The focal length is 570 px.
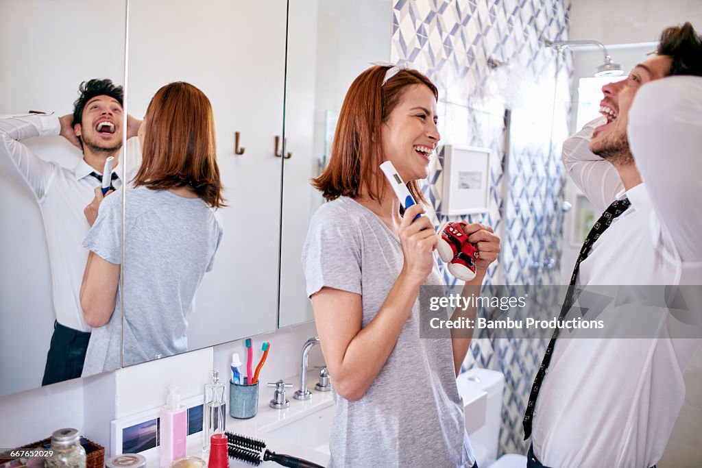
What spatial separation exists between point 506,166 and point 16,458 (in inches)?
77.1

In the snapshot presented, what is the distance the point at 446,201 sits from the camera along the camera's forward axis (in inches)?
79.5

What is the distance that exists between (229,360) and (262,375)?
14 centimetres

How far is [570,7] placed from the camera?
7.05 ft

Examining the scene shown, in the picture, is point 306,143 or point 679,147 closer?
point 679,147

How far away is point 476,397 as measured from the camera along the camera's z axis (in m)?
1.90

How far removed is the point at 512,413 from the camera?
7.09 feet

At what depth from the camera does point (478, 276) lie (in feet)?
3.55

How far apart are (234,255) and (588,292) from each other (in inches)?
34.3

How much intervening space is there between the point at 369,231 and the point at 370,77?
291 mm

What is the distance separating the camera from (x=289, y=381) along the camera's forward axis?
1616 mm

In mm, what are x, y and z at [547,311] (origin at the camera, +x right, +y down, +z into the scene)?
(362, 143, 1042)

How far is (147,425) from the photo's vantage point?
1.18 meters

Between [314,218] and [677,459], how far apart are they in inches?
44.9

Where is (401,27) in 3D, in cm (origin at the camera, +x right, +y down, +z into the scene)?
(16, -65, 178)

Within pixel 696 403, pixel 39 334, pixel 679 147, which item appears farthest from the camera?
pixel 696 403

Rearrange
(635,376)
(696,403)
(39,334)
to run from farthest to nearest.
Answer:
1. (696,403)
2. (39,334)
3. (635,376)

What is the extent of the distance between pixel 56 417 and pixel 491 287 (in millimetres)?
1738

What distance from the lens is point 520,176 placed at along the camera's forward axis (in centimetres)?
225

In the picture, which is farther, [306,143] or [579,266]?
[306,143]

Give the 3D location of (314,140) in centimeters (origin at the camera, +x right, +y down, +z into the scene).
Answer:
(-10, -26, 159)

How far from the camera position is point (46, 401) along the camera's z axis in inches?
42.8

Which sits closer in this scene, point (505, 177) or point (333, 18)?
point (333, 18)
